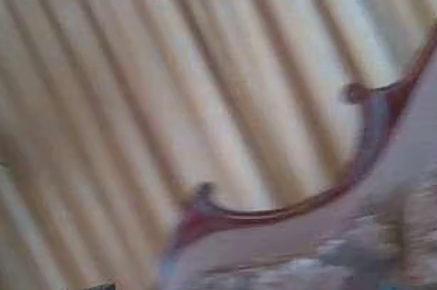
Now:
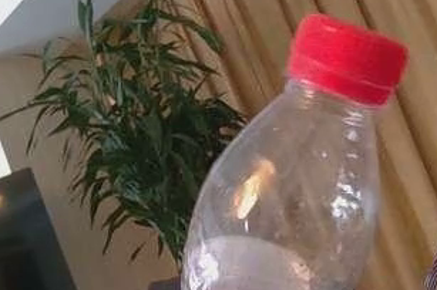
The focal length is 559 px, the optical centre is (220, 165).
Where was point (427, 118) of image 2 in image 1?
[159, 121]
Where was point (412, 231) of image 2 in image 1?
[154, 226]
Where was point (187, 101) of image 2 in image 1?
out of view
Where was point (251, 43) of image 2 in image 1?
out of view
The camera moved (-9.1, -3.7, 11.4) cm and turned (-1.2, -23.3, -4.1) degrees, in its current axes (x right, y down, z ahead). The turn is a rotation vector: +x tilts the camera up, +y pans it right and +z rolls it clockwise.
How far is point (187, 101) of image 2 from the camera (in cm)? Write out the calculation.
In image 1: out of view, so can't triangulate
Depth by eye ≈ 205.7 cm
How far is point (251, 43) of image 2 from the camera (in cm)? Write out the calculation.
In image 1: out of view, so can't triangulate
Depth by eye ≈ 254.6 cm
